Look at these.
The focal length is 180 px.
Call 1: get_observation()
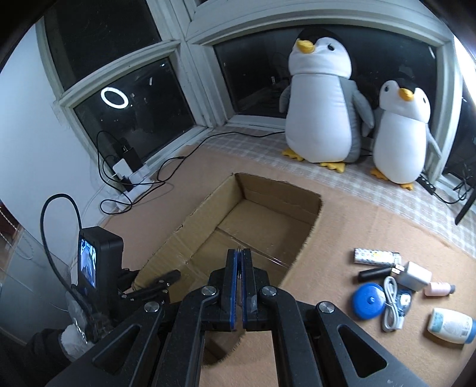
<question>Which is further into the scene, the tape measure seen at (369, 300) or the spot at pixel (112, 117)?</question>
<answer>the spot at pixel (112, 117)</answer>
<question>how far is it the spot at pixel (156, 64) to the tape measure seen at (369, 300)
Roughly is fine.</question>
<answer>31 inches</answer>
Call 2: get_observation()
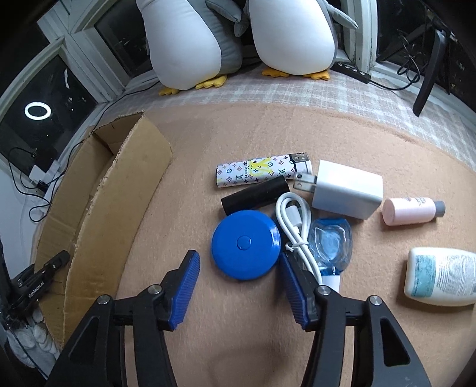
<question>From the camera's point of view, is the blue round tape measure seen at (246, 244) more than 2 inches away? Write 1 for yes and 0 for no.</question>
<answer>1</answer>
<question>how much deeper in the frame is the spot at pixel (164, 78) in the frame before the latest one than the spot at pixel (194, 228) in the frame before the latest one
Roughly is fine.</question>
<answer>8 inches</answer>
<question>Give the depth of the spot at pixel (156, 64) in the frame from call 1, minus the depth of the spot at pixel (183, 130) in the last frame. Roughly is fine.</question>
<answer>8 inches</answer>
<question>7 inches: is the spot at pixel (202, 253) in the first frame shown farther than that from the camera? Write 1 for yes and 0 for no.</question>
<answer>1</answer>
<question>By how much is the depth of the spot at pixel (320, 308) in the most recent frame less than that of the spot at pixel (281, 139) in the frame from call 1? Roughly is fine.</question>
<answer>16 inches</answer>
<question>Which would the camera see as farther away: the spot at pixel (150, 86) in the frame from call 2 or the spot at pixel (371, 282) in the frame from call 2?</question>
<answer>the spot at pixel (150, 86) in the frame from call 2</answer>
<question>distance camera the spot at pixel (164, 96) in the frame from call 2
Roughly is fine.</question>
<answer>12 inches</answer>
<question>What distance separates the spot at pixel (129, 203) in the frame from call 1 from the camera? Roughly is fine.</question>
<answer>18 inches</answer>
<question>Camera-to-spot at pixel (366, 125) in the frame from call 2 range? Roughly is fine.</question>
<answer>6 inches</answer>
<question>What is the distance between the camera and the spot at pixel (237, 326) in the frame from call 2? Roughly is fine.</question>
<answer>4 inches</answer>
